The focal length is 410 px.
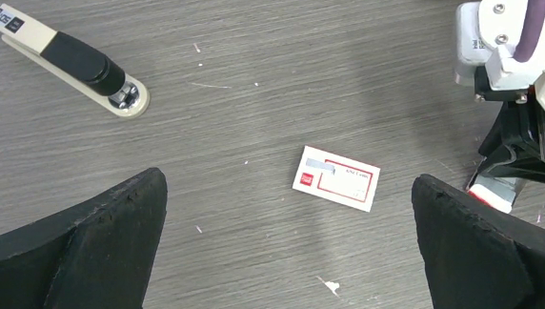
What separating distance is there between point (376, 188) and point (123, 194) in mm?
276

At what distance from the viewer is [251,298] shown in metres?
0.347

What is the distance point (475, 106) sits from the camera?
14.49 inches

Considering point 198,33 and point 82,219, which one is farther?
point 198,33

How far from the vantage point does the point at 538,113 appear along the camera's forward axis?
0.227 meters

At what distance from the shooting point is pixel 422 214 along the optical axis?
134mm

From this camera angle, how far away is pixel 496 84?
7.73 inches

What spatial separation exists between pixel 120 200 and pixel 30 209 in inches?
11.99

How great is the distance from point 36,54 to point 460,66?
1.044 feet

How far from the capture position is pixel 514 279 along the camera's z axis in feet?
0.257

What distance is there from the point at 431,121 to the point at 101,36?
0.318 meters

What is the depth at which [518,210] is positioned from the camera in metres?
0.351

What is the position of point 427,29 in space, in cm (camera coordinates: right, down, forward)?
(14.9, -12.1, 38.2)

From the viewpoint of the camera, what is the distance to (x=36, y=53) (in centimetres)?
33.6

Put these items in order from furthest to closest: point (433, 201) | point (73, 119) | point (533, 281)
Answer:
point (73, 119)
point (433, 201)
point (533, 281)

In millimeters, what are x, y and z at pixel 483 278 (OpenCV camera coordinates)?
(48, 28, 92)

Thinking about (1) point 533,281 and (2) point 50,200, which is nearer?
(1) point 533,281

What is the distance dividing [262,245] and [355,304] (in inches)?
3.58

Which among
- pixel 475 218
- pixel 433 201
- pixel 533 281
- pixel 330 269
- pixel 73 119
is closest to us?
pixel 533 281

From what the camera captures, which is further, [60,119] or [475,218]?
[60,119]

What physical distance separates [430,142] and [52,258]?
33.8 centimetres

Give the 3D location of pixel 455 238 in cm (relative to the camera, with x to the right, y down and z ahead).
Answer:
(4.8, 2.2, 10.6)

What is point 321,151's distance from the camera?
0.353 metres
